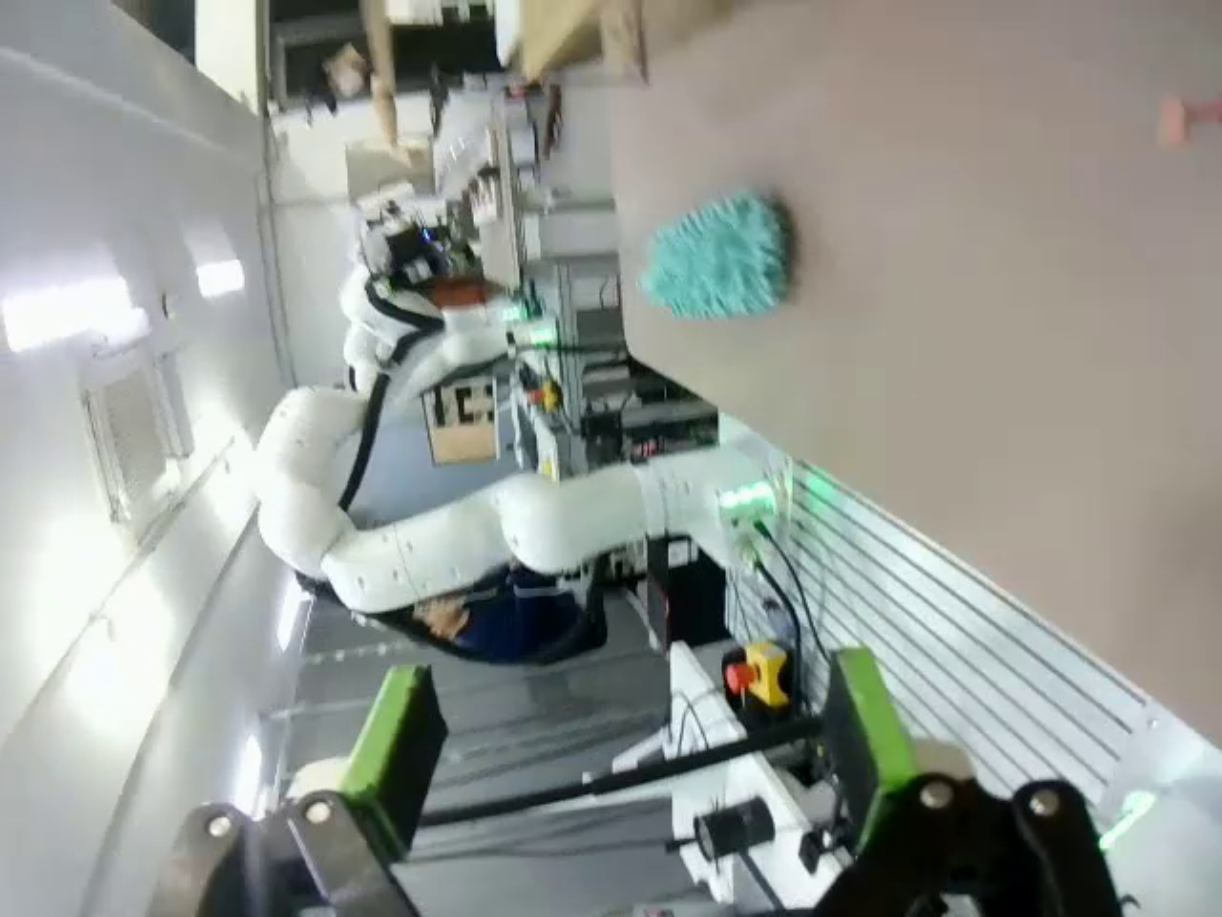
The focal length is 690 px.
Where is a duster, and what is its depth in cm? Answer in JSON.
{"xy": [716, 255], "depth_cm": 64.0}
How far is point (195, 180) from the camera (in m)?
3.416
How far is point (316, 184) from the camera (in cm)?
497.4
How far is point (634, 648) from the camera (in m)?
4.897
